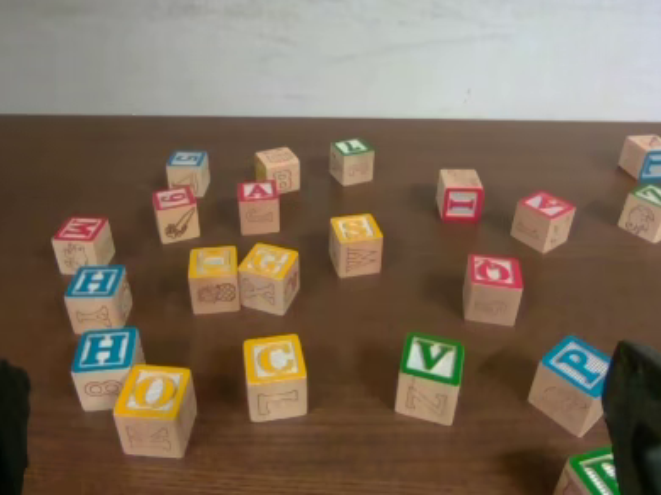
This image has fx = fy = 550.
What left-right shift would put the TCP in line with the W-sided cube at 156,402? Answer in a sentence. The lateral move that lines the hand up with the W-sided cube at 156,402 is 2.7 inches to the left.
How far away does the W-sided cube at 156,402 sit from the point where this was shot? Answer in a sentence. From the viewpoint of this photo, the W-sided cube at 156,402 is 10.3 inches away.
